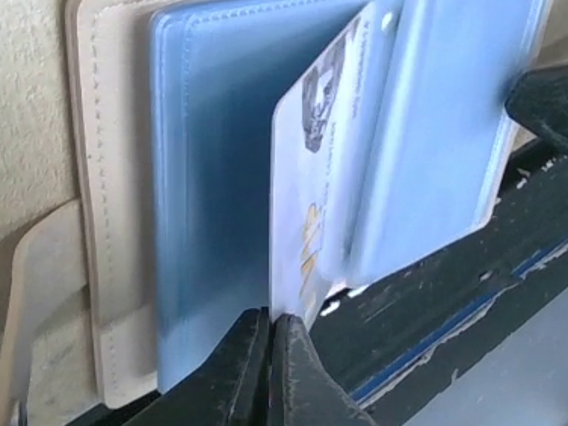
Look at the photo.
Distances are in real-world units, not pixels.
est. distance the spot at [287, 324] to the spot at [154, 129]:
1.8 inches.
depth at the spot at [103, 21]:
4.4 inches.
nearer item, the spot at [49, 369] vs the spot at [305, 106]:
The spot at [305, 106].
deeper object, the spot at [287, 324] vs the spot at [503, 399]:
The spot at [503, 399].
